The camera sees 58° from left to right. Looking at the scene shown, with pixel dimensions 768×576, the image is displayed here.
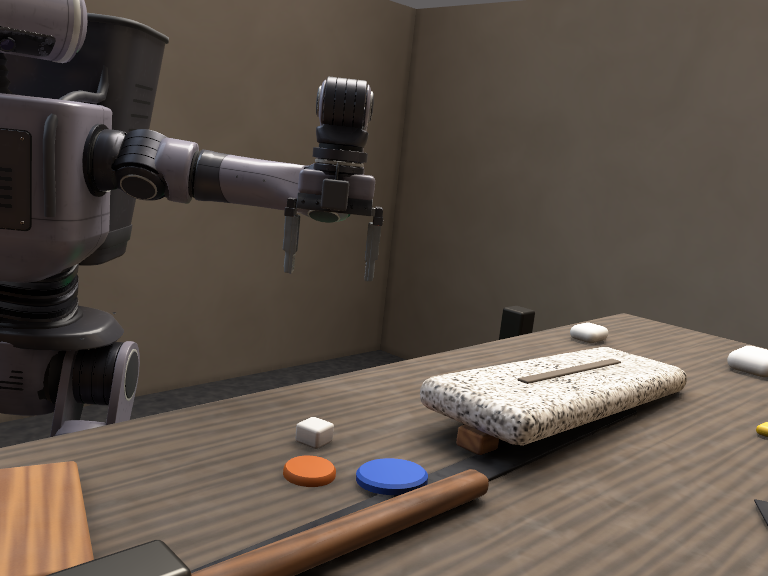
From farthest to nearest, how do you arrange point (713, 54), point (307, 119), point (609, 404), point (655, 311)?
point (307, 119), point (655, 311), point (713, 54), point (609, 404)

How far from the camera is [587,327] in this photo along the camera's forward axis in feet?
5.49

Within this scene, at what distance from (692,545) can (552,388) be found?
1.017 feet

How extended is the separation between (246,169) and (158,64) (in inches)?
16.42

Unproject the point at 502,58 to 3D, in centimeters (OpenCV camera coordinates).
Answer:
(58.7, -113.8, 342.6)

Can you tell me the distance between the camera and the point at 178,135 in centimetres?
294.8

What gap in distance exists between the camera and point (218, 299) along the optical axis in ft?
10.73

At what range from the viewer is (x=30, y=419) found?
2729 mm

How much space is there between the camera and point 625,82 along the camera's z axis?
300.1cm

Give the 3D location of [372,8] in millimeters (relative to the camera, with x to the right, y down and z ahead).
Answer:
(-59, -1442, 3565)

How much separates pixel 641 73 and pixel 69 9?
2512 mm

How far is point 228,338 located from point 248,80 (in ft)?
3.99

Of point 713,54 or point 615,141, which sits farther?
point 615,141

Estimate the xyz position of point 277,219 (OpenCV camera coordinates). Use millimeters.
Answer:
(-526, -339, 3417)

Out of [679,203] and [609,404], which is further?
[679,203]

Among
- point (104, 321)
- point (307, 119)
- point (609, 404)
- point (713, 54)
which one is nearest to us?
point (609, 404)

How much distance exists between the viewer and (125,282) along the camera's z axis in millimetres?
2918

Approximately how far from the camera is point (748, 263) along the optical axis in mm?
2710

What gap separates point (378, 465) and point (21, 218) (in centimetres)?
65.7

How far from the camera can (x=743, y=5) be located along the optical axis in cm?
265.8

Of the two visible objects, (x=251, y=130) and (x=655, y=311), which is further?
(x=251, y=130)

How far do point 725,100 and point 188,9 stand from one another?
2.20 metres

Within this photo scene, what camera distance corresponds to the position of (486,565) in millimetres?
712
